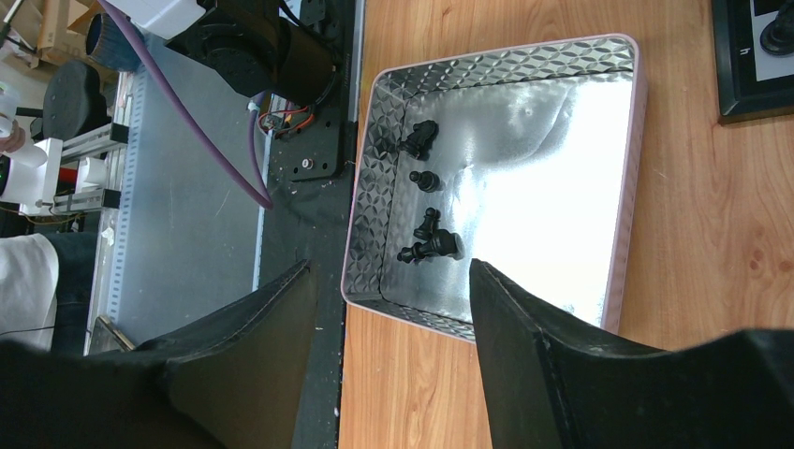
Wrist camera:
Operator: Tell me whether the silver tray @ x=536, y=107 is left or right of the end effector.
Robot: Right
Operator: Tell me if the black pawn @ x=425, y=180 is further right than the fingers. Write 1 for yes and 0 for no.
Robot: 1
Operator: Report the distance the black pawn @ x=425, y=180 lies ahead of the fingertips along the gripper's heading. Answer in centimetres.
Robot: 13.6 cm
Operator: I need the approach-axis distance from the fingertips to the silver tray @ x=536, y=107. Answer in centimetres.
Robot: 15.0 cm
